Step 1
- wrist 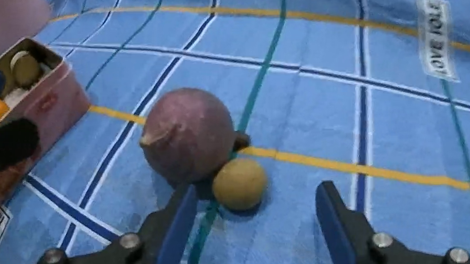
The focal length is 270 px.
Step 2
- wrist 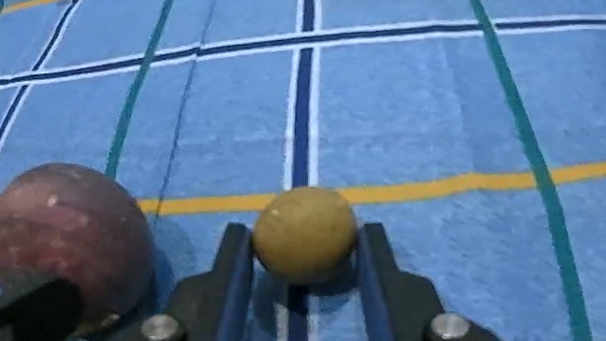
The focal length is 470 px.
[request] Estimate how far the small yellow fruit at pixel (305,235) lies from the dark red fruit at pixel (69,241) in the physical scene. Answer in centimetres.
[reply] 5.9cm.
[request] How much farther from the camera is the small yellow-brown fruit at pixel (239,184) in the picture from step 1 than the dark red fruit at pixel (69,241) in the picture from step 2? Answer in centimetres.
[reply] 2.2cm.
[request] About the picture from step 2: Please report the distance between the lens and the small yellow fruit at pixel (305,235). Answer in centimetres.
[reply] 11.0cm.
